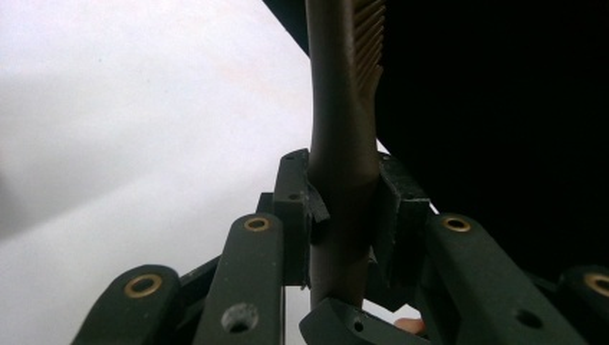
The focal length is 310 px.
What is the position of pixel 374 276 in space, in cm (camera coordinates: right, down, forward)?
(2.8, 4.2, 12.3)

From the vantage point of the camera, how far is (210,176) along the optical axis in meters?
0.233

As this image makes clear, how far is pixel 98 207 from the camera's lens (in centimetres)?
17.8

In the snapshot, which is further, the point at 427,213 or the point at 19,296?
the point at 19,296

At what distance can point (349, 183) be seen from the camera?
0.285ft

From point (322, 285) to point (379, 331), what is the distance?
0.070 feet

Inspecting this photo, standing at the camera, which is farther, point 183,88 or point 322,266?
point 183,88

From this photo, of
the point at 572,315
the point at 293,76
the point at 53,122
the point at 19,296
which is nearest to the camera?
the point at 572,315

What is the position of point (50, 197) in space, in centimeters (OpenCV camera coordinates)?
(-13.6, 1.4, 16.6)

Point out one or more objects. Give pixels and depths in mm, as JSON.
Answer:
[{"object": "comb", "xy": [345, 108], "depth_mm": 80}]

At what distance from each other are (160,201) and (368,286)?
14.2 cm

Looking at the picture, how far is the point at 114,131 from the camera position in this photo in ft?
0.671

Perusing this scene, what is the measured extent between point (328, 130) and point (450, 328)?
0.054m

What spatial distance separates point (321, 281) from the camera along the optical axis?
0.325 ft

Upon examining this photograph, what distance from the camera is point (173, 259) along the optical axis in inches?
7.42

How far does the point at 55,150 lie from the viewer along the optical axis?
0.585 feet

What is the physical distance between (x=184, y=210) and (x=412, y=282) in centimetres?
16.4

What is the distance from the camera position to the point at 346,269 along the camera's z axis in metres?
0.096
